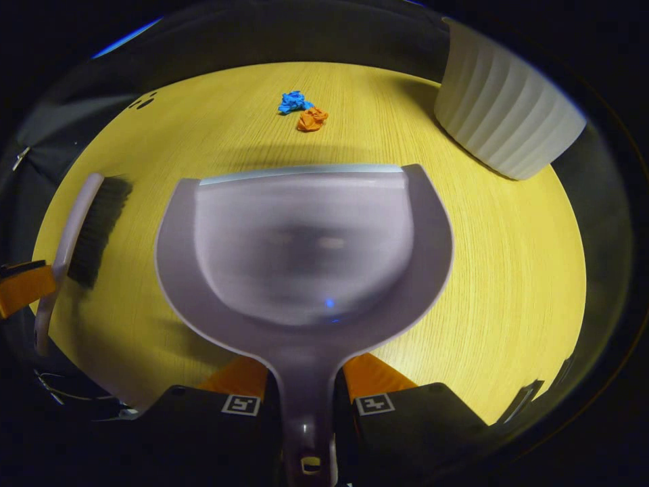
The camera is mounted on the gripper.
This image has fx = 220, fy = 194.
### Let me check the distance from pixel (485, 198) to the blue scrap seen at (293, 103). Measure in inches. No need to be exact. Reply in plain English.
Between pixel (485, 198) and the blue scrap seen at (293, 103), the distance is 10 inches.

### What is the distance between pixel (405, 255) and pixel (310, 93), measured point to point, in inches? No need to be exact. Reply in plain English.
As the crow flies, pixel (405, 255) to pixel (310, 93) is 11 inches.

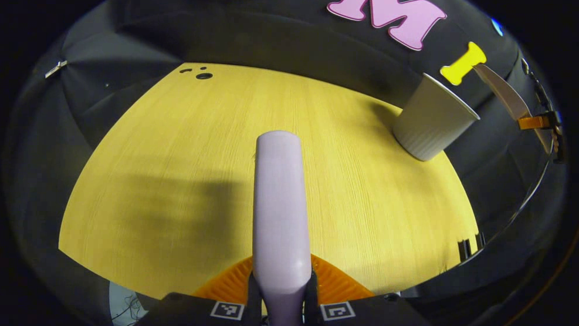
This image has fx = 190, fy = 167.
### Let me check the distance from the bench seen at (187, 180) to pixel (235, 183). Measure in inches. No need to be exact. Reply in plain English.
Between the bench seen at (187, 180) and pixel (235, 183), the distance is 3 inches.

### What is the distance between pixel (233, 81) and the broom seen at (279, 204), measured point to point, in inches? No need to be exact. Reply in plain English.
As the crow flies, pixel (233, 81) to the broom seen at (279, 204) is 20 inches.

